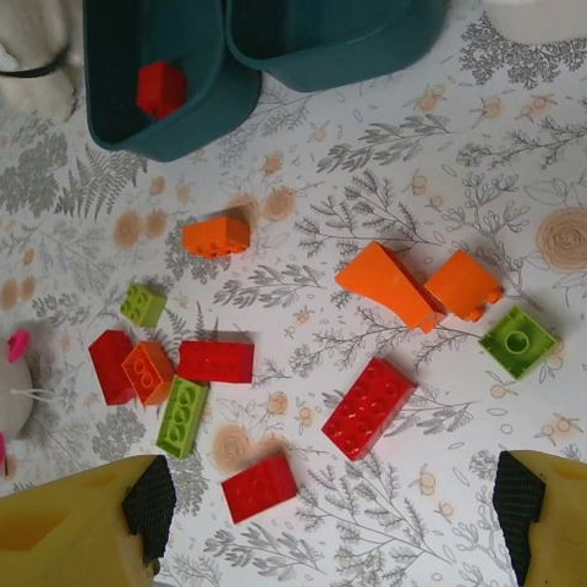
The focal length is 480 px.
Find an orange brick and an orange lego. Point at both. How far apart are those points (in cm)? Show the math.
Orange brick: pixel (147, 366), depth: about 41.5 cm
Orange lego: pixel (376, 275), depth: about 31.1 cm
Difference across the image: about 20.3 cm
Depth difference = 41.5 - 31.1 = 10.4 cm
Straight-line distance = sqrt(difference across the image^2 + depth difference^2) = sqrt(20.3^2 + 10.4^2) = 22.8 cm
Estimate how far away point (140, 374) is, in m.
0.42
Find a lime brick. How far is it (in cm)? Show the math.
Pixel: (182, 415)
Edges: (171, 455), (191, 382)
Span in pixels = sqrt((191 - 171)^2 + (455 - 382)^2) = 76 px
Actual span: about 6.3 cm
Distance = focal length * actual span / span in pixels = 480 * 6.3 / 76 = 39.8 cm
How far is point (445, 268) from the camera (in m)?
0.29
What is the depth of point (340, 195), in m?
0.37
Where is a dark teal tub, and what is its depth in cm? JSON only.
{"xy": [127, 36], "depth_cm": 49.8}
